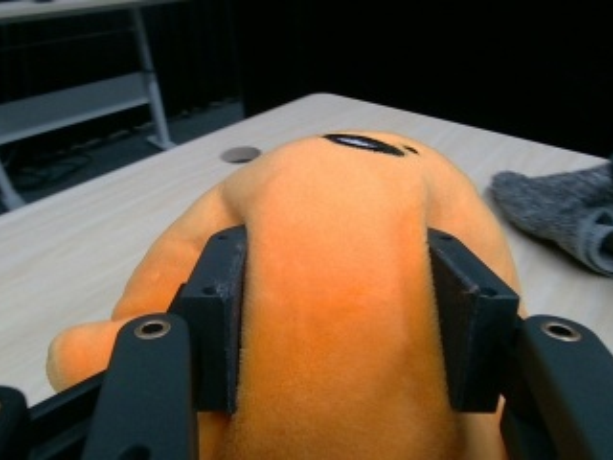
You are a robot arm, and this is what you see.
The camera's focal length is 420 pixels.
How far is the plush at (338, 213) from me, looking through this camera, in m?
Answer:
0.091 m
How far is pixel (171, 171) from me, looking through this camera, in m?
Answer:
0.476 m
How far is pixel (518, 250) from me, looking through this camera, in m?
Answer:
0.343 m
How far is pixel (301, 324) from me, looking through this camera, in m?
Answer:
0.081 m
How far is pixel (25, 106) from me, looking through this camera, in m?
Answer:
1.730 m
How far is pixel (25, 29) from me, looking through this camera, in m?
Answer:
1.717 m
